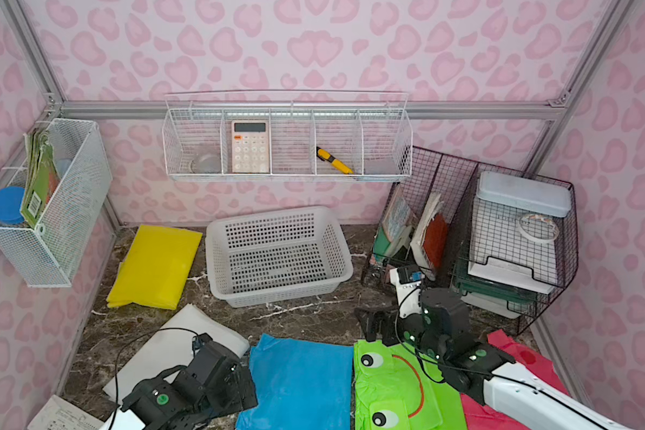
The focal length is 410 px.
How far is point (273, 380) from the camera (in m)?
0.887
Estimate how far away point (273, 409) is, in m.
0.853
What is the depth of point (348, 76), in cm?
94.3
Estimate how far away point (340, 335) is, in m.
0.994
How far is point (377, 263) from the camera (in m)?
1.097
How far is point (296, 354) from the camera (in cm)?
92.5
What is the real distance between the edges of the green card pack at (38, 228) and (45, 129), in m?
0.179
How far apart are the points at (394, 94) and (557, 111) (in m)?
0.386
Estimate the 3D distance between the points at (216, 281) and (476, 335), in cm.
64.7
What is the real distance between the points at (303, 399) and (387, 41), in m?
0.796
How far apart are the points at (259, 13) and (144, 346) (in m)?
0.766
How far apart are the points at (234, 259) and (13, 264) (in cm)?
52.7
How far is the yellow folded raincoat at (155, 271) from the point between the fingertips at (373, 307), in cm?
61.5
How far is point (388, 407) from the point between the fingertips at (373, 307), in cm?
21.7
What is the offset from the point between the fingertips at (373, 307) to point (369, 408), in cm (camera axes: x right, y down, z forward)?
-0.3, 21.7, 2.5
